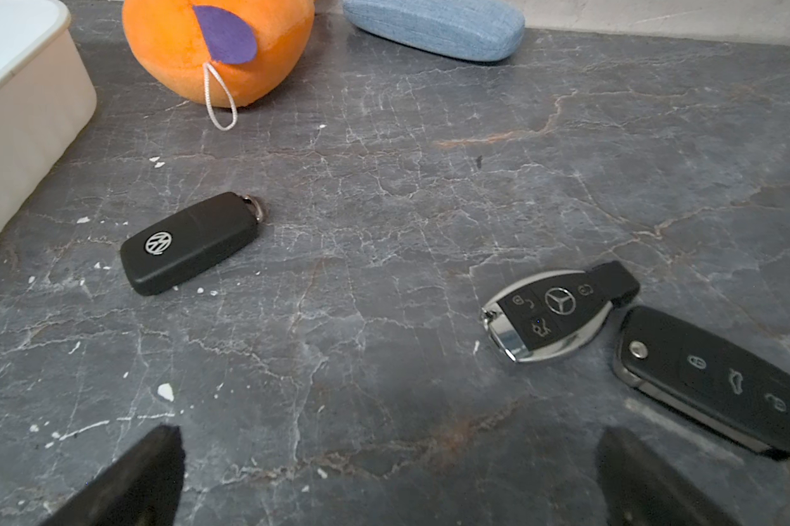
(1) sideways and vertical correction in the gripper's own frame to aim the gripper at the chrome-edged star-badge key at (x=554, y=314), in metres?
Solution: right: 0.066; down: 0.033
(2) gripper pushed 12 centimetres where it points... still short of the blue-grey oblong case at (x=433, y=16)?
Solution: yes
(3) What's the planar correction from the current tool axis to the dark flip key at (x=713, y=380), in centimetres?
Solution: right: 12.0; down: 4.1
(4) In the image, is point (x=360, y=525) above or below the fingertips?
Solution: below
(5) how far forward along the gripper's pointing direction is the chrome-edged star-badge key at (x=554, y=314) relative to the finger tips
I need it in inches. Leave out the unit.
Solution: 3.1
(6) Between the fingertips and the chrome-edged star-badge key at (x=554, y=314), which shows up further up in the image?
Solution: the chrome-edged star-badge key at (x=554, y=314)
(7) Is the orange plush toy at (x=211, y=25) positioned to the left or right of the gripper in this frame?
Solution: left
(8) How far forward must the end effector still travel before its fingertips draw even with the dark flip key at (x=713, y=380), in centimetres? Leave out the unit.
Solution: 5.5
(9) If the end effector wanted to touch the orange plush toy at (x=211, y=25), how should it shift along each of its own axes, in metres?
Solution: left: 0.104; up: 0.064; forward: 0.188
